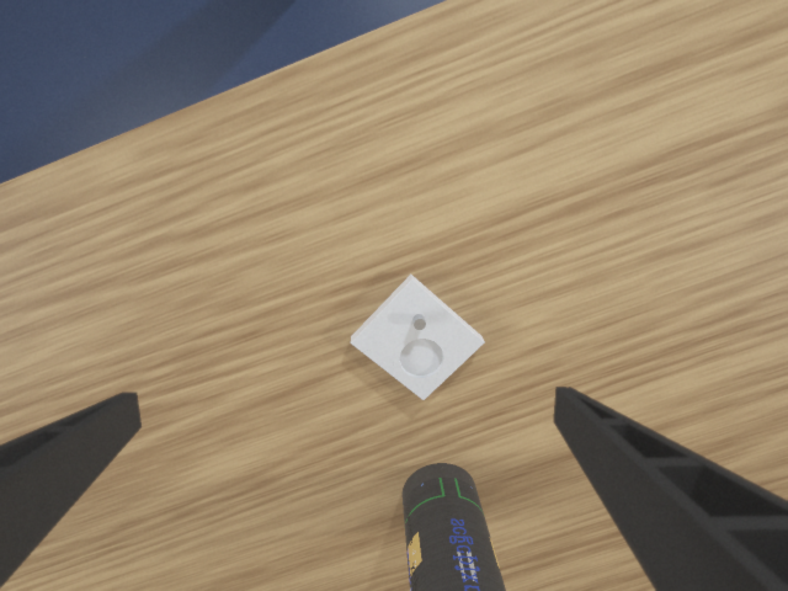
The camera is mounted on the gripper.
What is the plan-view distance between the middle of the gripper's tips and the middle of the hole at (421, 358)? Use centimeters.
8.6 centimetres.
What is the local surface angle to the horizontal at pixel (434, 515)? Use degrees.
90°.
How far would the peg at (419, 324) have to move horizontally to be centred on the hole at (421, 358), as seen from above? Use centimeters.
2.7 centimetres.
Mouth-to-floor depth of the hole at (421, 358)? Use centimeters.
0.3 centimetres.
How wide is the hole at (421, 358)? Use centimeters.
2.8 centimetres.
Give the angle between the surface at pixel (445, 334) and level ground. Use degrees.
0°.
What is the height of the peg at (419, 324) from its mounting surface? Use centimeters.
0.8 centimetres.
